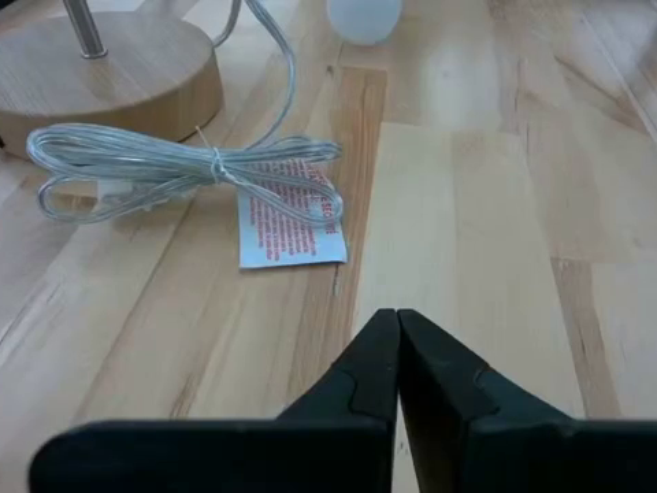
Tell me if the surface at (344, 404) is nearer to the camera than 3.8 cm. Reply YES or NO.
NO
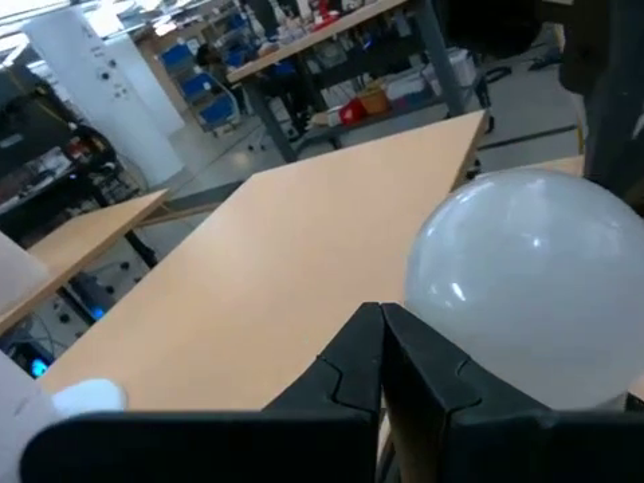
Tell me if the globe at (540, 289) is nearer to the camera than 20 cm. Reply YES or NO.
YES
